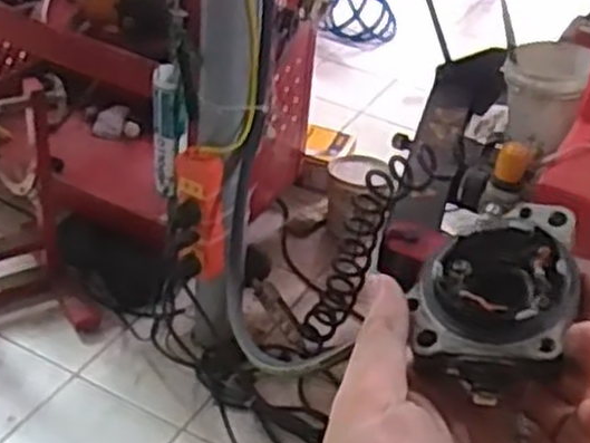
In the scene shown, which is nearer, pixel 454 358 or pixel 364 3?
pixel 454 358

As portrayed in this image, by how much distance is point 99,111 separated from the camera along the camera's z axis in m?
1.915

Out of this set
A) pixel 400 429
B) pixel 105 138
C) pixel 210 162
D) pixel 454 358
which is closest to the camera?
pixel 400 429

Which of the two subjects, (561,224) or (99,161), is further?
(99,161)

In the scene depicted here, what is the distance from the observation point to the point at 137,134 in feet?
6.344

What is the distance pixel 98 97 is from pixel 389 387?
172.6 centimetres

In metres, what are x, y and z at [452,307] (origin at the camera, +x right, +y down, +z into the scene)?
(0.055, 0.030, 0.304)

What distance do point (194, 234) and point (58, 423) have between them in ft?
1.159

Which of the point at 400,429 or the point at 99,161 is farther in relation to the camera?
the point at 99,161

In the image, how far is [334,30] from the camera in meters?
2.542

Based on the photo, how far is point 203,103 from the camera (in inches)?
46.77

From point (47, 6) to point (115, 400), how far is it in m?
0.751

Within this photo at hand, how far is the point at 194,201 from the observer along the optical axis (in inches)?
48.36

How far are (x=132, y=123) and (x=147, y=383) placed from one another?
28.95 inches

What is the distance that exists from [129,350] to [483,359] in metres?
1.198

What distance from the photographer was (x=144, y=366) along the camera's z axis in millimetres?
1398

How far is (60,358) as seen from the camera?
55.69 inches

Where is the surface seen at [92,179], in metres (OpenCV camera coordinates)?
(-0.446, -0.093, 1.931)

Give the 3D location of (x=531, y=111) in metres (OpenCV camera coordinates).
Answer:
(0.329, -0.154, 1.201)

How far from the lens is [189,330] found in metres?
1.439

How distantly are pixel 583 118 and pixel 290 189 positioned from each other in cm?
86.4

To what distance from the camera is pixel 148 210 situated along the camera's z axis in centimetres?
196.0

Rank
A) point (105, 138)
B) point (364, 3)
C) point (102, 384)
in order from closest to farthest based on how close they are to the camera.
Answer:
point (102, 384) < point (105, 138) < point (364, 3)
